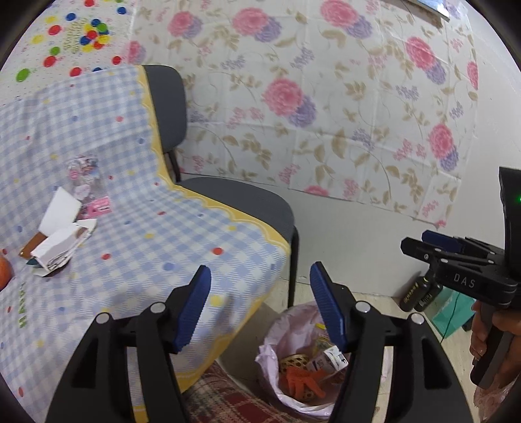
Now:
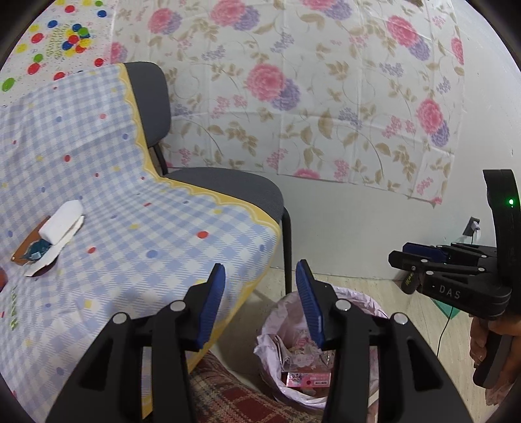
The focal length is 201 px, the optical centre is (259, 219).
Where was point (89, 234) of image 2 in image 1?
[103, 239]
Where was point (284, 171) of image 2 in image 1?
[295, 187]
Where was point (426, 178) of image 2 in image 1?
[431, 201]
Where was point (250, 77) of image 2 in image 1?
[268, 90]
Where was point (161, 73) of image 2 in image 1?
[179, 78]
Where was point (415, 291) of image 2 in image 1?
[413, 309]
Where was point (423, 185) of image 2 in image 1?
[429, 208]
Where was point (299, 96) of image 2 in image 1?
[315, 114]
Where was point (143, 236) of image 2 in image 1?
[158, 247]
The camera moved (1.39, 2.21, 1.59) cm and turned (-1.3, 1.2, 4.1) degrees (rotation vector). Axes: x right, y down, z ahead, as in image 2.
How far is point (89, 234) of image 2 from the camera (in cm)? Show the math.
Same point in image 1: (103, 239)
Lens distortion: too large to triangulate
Depth ~ 24.7 cm
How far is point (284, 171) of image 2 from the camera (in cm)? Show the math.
Same point in image 1: (295, 187)
Lens distortion: small
With the camera's turn undone = (295, 187) rotated by (1.3, -1.2, -4.1) degrees = (288, 180)
Shift in y = 180 - 171 = 9 px, too small to triangulate
Depth ~ 58.6 cm
